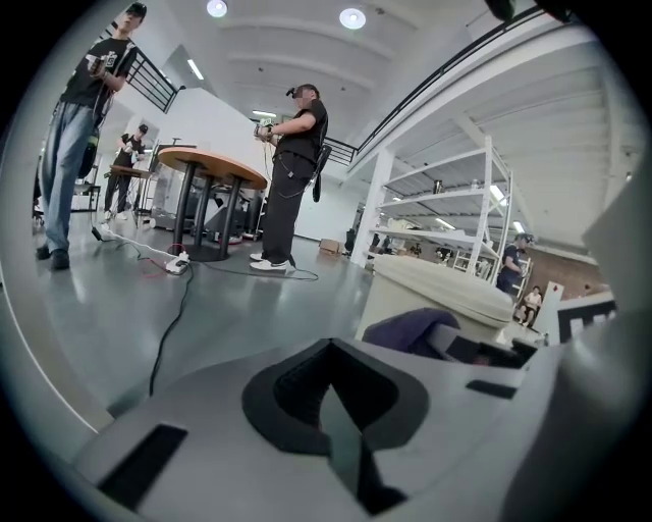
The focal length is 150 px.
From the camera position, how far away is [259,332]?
0.528m

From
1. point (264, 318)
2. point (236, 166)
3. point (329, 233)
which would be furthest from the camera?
point (329, 233)

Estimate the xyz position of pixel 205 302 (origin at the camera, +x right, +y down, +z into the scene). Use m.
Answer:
(-0.550, 0.183, 0.576)

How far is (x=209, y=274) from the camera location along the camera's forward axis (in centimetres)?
83.5

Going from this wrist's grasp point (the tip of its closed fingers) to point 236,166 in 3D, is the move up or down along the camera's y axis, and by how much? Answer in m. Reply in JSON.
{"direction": "up", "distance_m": 0.695}

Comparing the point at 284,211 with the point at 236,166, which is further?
the point at 284,211

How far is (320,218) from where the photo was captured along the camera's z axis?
5.892 m

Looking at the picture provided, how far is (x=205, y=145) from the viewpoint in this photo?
2.288 meters

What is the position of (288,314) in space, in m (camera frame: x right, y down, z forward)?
(-0.187, 0.258, 0.716)

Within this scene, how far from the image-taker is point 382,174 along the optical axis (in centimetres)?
257.8

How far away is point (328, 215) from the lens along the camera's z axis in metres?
5.917

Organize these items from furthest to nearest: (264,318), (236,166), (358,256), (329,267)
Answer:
(358,256), (329,267), (236,166), (264,318)

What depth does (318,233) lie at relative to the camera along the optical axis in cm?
601.7

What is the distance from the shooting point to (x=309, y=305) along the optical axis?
0.870 meters

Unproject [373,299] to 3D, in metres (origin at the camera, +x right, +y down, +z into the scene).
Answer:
(0.103, 0.083, 0.328)

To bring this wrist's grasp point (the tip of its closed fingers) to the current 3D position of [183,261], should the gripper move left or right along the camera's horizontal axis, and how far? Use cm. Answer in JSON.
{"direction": "left", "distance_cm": 91.8}

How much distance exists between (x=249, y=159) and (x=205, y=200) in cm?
238.8

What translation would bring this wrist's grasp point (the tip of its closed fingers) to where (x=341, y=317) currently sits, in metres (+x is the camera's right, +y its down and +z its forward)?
(0.074, 0.260, 0.720)

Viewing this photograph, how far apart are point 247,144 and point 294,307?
3.883 metres

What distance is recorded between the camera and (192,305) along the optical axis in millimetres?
518

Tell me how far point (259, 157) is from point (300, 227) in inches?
123.98

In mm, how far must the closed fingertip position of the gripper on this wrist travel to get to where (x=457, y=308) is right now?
170

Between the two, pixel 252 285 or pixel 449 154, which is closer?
pixel 252 285

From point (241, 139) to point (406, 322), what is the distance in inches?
171.08

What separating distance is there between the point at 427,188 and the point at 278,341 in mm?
2716

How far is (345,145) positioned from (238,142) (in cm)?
340.9

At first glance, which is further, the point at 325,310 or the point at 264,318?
the point at 325,310
